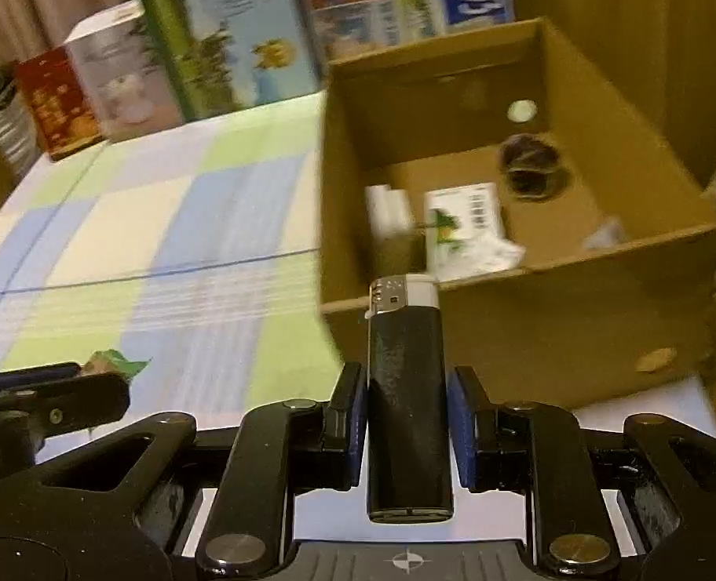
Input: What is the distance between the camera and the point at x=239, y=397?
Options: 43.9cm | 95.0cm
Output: 43.9cm
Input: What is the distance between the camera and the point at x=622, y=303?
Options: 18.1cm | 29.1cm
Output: 29.1cm
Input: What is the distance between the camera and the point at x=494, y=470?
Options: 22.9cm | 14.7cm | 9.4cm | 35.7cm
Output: 9.4cm
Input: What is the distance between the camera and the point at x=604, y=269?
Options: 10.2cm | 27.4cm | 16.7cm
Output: 27.4cm
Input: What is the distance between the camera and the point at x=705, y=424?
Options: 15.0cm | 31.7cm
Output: 31.7cm
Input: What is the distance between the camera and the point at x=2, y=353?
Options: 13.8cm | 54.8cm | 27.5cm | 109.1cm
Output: 54.8cm
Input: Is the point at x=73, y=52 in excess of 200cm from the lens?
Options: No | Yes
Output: No
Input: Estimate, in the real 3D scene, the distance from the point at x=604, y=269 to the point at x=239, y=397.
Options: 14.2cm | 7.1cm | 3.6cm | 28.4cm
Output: 28.4cm
